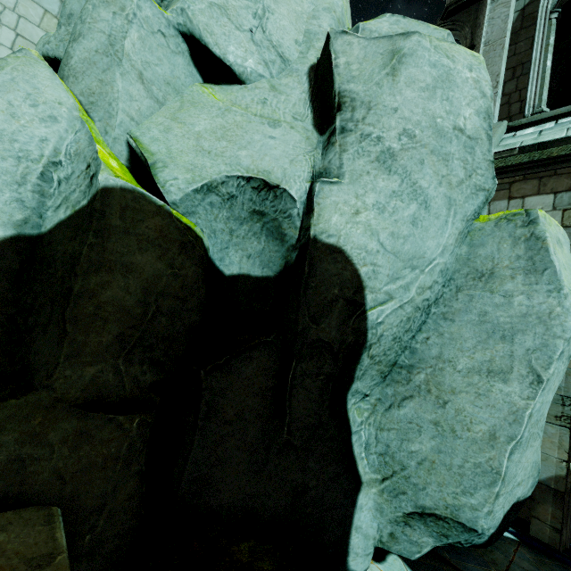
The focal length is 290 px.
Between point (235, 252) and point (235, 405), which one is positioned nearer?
point (235, 405)

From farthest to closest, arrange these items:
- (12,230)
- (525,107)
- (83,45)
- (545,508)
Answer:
(525,107)
(545,508)
(83,45)
(12,230)

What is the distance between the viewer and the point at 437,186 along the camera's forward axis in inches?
114

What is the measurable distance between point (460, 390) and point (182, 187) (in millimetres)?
3274

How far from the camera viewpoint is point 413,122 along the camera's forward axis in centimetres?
285

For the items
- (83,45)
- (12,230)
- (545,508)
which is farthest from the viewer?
(545,508)

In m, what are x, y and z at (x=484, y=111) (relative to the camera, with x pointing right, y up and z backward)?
(2.05, 1.79, -2.95)

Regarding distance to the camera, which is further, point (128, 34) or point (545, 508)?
point (545, 508)

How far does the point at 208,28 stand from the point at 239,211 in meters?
2.00

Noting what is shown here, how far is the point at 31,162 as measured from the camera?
2.26m

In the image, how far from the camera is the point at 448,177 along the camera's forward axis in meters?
2.92

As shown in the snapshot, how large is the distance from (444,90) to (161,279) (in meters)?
3.32

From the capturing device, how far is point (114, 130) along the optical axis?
2670 mm

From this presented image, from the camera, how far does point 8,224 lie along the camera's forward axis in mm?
2197

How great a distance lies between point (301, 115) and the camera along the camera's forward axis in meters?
3.24

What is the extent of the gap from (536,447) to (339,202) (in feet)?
9.93

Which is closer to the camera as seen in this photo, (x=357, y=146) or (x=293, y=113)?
(x=357, y=146)

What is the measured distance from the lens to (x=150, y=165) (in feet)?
8.60

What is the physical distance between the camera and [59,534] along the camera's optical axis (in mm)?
1670

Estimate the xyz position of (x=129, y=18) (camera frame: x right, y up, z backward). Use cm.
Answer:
(-145, 249, -266)

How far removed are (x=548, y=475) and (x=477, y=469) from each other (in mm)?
2806

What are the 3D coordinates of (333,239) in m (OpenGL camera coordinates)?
(0.45, 0.43, -2.66)

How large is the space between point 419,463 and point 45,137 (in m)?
4.40
